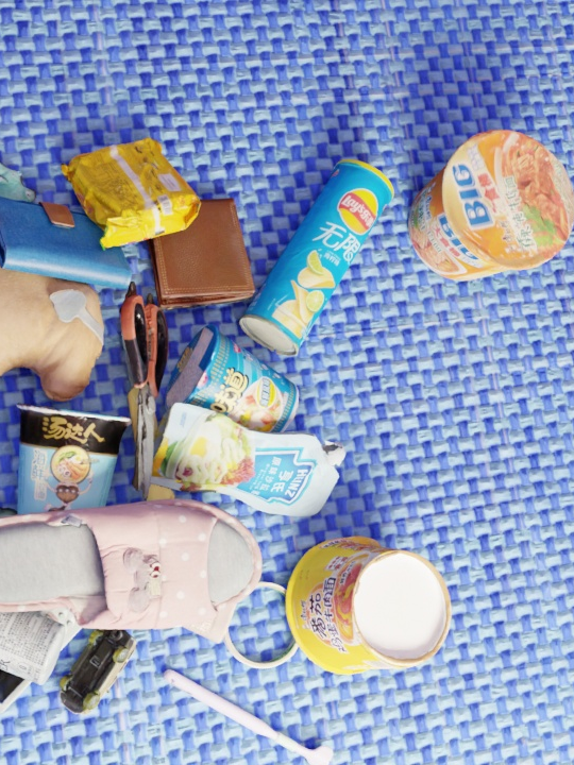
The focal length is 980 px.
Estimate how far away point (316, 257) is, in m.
0.993
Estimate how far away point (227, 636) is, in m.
0.984
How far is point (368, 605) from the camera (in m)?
0.904
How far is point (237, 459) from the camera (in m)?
0.949
